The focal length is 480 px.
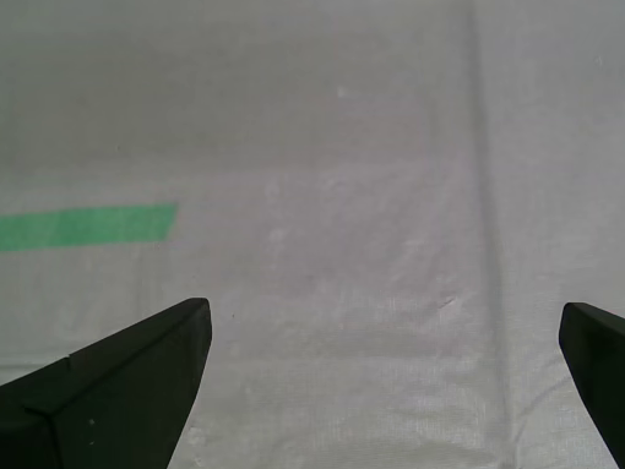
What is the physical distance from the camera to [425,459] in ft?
0.809

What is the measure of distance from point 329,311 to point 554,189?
0.457 feet

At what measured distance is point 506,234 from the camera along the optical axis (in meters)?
0.249

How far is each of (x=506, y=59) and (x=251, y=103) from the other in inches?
5.56

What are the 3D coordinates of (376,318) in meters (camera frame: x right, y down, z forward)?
(0.034, 0.045, 0.251)

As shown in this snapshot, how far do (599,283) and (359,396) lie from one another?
5.66 inches

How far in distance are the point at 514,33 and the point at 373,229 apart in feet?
0.438

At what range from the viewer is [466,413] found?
0.247 meters

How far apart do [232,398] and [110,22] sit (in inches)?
8.36

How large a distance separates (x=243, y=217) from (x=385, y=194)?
7.7 cm

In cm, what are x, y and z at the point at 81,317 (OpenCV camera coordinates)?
(-12.1, 4.4, 25.7)

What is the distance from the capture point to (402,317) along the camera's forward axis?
250 millimetres

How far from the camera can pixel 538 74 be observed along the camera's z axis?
25.1cm

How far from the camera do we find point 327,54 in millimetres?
257

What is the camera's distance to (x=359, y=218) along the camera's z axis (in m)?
0.253

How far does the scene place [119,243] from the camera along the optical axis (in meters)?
0.258

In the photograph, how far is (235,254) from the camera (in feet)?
0.837

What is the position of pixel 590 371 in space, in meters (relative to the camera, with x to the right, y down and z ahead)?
(0.056, 0.028, 0.092)
